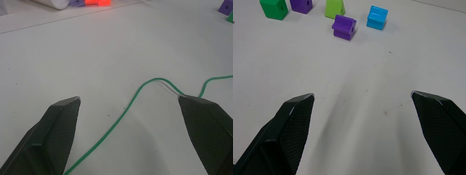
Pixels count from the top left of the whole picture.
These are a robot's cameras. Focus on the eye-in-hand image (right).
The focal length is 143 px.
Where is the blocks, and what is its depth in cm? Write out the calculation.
Location: (344, 26)
Edges: (340, 38), (346, 17)
Size in pixels = sqrt((346 - 340)^2 + (38 - 17)^2) = 22 px
Real size: about 3.5 cm
Depth = focal length * real size / size in pixels = 143 * 3.5 / 22 = 22.8 cm
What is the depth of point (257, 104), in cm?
16.5
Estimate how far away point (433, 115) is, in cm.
7.7
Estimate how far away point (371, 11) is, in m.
0.25
